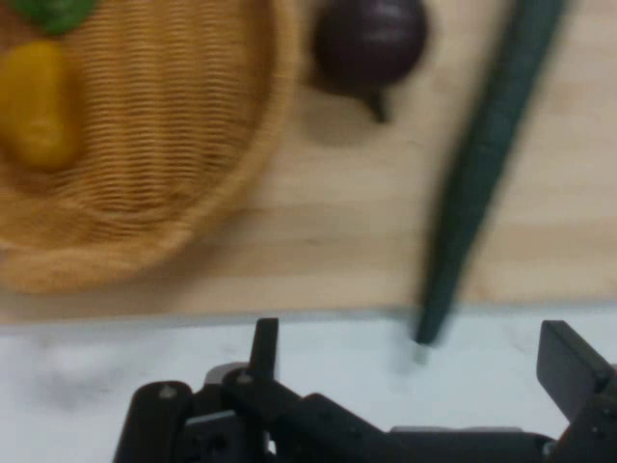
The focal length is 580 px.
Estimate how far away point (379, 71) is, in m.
0.355
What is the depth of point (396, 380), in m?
0.372
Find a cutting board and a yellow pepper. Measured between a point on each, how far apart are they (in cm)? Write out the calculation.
Cutting board: pixel (331, 233), depth ≈ 38.6 cm
Yellow pepper: pixel (40, 86), depth ≈ 38.3 cm
Difference across the image ≈ 21.2 cm
Depth difference = 38.6 - 38.3 = 0.3 cm
Distance = √(difference across the image² + depth difference²) = √(21.2² + 0.3²) = 21.2 cm
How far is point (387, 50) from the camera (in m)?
0.347
